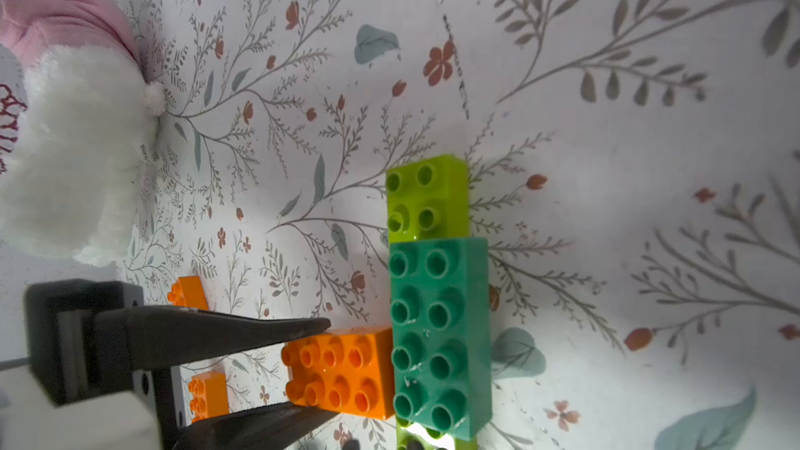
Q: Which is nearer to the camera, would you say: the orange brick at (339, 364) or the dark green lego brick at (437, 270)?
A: The dark green lego brick
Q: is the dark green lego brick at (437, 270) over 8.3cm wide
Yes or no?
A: No
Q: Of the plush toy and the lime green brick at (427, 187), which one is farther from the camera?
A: The plush toy
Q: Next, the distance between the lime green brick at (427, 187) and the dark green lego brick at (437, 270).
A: 3.4cm
